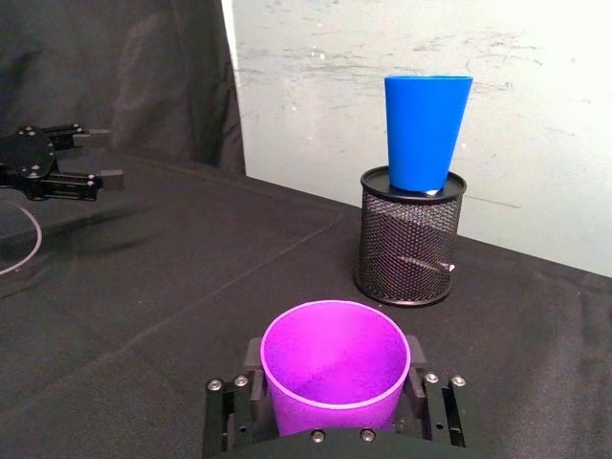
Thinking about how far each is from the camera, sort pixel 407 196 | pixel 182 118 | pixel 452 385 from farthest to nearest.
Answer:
pixel 182 118, pixel 407 196, pixel 452 385

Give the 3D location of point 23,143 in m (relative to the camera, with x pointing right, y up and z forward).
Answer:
(-0.256, 0.078, 0.338)

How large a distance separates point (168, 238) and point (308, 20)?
597mm

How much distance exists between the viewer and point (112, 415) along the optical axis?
0.730 ft

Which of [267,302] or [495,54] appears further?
[495,54]

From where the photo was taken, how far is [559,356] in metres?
0.26

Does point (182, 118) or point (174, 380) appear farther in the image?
point (182, 118)

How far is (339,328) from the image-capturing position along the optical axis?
0.17 m

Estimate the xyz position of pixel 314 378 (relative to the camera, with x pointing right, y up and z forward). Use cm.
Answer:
(0.4, -6.8, 17.4)

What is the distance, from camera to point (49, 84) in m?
0.72

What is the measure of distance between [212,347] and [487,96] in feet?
1.91

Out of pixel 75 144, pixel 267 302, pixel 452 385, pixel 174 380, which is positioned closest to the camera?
pixel 452 385

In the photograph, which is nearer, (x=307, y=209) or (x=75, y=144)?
(x=75, y=144)

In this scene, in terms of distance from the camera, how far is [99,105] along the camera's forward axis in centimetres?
78.9

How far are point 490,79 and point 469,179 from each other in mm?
169

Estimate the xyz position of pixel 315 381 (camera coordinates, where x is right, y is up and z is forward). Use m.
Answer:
(0.004, -0.070, 0.174)

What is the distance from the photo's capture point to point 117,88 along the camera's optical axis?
2.619 ft

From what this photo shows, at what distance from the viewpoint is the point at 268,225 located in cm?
46.8

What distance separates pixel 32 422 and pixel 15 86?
716mm

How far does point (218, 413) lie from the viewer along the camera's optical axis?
0.13 m

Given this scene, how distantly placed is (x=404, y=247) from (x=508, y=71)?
450mm

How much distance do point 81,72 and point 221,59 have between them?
33.6cm

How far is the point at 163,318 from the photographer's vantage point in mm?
304
